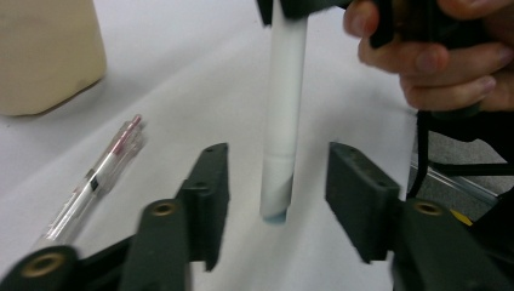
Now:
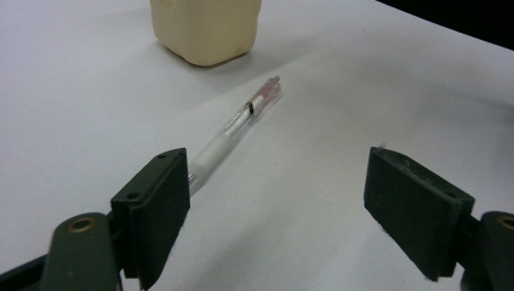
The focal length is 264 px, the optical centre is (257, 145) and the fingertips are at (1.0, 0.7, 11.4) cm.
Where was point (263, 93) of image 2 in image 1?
[115, 150]
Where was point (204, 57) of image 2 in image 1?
[24, 106]
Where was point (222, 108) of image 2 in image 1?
[57, 181]
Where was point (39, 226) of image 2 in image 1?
out of view
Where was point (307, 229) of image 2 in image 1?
out of view
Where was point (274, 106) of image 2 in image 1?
[135, 159]
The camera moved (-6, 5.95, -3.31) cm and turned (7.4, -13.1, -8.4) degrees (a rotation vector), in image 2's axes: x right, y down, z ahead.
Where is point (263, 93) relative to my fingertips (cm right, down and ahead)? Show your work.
In image 1: (115, 150)
Lens distortion: small
Corrected for the turn = (115, 150) rotated by (-7.4, 13.1, 8.4) degrees = (183, 167)
Parallax in x = 183 - 263 = -80 px
Pixels from centre = 183 - 257 = -74 px
Depth = (focal length · move right - pixels from centre · move ahead) / parallax = (264 · (-6) - (-74) · (-3.31)) / (-80) = (-1584 - 244.94) / (-80) = -1828.94 / (-80) = 22.9 cm
Right of the camera = (x - centre x) · depth / focal length = (263 - 257) · 22.9 / 264 = 0.5 cm
Down from the camera = (y - centre y) · depth / focal length = (93 - 145) · 22.9 / 264 = -4.5 cm
From the fingertips = (right, down, depth) - fingertips = (0.5, -4.5, 22.9) - (1.0, 0.7, 11.4) = (-0.5, -5.2, 11.5) cm
Between the fingers? no
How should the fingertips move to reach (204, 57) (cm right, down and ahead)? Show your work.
In image 1: (24, 106)
Lens distortion: small
Corrected for the turn = (24, 106) rotated by (-7.4, 13.1, 8.4) degrees = (121, 119)
Parallax in x = 121 - 204 = -83 px
Pixels from centre = 121 - 257 = -136 px
Depth = (focal length · move right - pixels from centre · move ahead) / parallax = (264 · (-6) - (-136) · (-3.31)) / (-83) = (-1584 - 450.16) / (-83) = -2034.16 / (-83) = 24.5 cm
Right of the camera = (x - centre x) · depth / focal length = (204 - 257) · 24.5 / 264 = -4.9 cm
Down from the camera = (y - centre y) · depth / focal length = (57 - 145) · 24.5 / 264 = -8.2 cm
From the fingertips = (right, down, depth) - fingertips = (-4.9, -8.2, 24.5) - (1.0, 0.7, 11.4) = (-5.9, -8.9, 13.1) cm
Between the fingers? no
